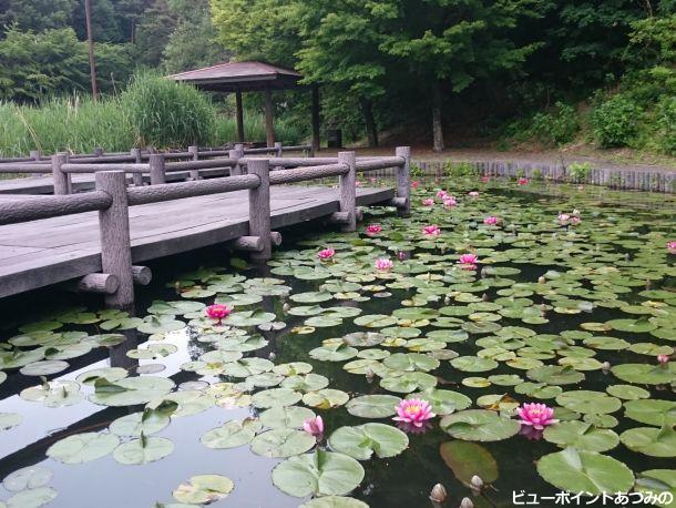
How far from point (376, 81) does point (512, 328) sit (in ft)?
36.9

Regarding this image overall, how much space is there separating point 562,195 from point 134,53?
29.4 meters

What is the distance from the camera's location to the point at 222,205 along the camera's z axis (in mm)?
5367

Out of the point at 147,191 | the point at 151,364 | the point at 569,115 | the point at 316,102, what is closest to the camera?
the point at 151,364

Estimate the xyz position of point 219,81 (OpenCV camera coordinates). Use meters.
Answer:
(-2.47, -3.61, 13.20)

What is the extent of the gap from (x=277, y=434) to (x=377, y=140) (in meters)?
14.9

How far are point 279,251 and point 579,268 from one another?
6.89 feet

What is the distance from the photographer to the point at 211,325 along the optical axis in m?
2.89

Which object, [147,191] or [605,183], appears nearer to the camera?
[147,191]

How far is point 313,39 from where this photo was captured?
13344mm

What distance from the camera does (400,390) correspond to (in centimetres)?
215

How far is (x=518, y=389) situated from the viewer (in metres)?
2.12

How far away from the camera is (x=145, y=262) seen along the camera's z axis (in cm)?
394

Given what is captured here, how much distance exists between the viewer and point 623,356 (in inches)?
95.7

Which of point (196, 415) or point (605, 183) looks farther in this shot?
point (605, 183)

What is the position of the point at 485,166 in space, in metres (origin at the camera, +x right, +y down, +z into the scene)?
(2.34, -1.37, 9.95)

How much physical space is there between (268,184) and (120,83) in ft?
80.2

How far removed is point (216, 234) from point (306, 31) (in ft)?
34.9

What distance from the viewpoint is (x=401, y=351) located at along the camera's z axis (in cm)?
255

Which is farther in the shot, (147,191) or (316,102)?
(316,102)

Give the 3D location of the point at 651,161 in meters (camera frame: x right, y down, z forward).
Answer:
(4.63, -1.37, 9.32)

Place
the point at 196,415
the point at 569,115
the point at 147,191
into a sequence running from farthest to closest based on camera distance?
the point at 569,115, the point at 147,191, the point at 196,415

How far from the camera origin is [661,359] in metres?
2.21
